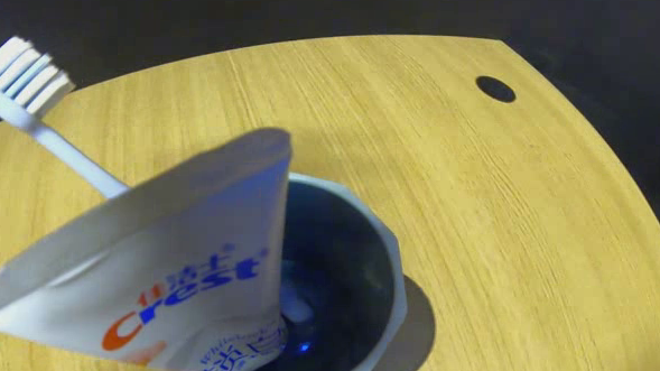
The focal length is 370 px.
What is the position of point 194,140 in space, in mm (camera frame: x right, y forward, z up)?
(-128, 328, 53)

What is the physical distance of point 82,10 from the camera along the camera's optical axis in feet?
0.866

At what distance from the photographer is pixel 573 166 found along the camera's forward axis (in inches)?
14.54

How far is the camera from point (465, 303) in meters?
0.252

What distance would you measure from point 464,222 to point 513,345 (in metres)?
0.125

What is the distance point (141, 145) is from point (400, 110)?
0.268 m

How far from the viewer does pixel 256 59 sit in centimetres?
40.3

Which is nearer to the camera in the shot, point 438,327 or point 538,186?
point 438,327

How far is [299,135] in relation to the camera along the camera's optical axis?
337 millimetres

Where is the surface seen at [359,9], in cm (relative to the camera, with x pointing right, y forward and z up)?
(4.5, 40.6, 25.6)

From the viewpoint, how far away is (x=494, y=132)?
1.237 ft

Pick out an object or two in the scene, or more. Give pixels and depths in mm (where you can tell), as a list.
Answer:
- cup [386, 288]
- toothbrush [38, 104]
- round grey coaster [410, 340]
- toothpaste tube [155, 271]
- wooden desk [548, 288]: 268 mm

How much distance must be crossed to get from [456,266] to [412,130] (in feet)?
0.529

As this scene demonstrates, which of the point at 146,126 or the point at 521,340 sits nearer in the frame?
the point at 521,340

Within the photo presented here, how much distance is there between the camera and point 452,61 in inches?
17.82

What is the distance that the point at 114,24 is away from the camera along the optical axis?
30.2cm

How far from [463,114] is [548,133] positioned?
0.418ft
